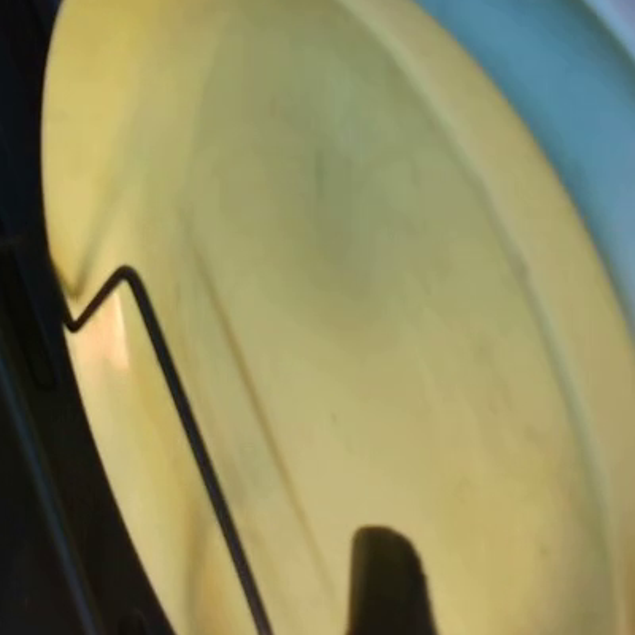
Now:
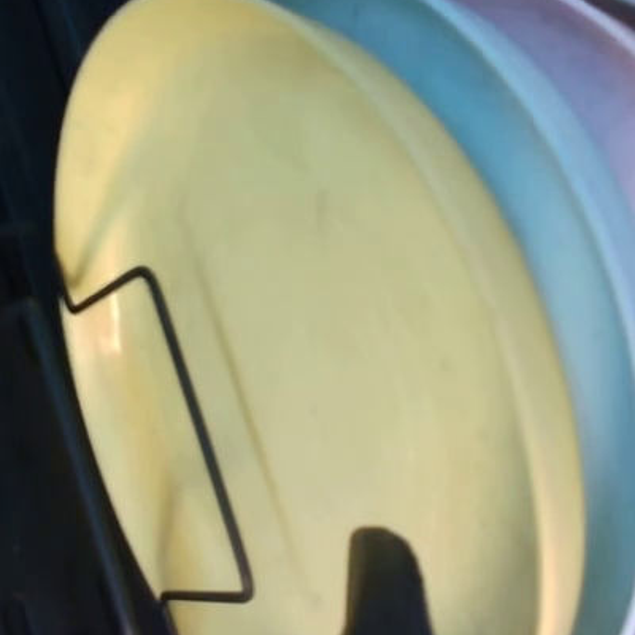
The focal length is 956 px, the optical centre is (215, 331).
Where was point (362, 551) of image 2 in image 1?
on the gripper
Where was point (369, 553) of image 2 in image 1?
on the gripper
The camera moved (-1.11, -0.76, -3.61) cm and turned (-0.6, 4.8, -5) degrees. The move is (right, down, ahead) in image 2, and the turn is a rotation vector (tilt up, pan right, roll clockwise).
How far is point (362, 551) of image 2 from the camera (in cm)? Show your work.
Match in image 1: it moves with the camera, so can't triangulate
Depth: about 10.6 cm
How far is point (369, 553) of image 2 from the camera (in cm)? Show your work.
Match in image 1: it moves with the camera, so can't triangulate
Depth: about 10.5 cm
